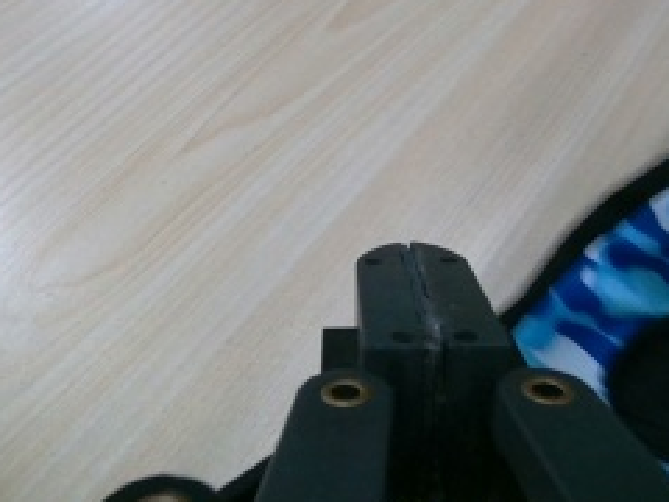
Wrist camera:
The spot at <163, 191> has a depth from the camera of 22.0 cm.
The depth at the spot at <196, 207> is 21.3 cm.
The spot at <235, 207> lies at roughly 21.0 cm from the camera.
When the spot at <363, 210> and the spot at <112, 151> are compared by distance to the camera, the closer is the spot at <363, 210>.
The spot at <235, 207> and the spot at <363, 210> sit about 4.5 cm from each other.
The range from the camera to the spot at <196, 163> is 22.6 cm.
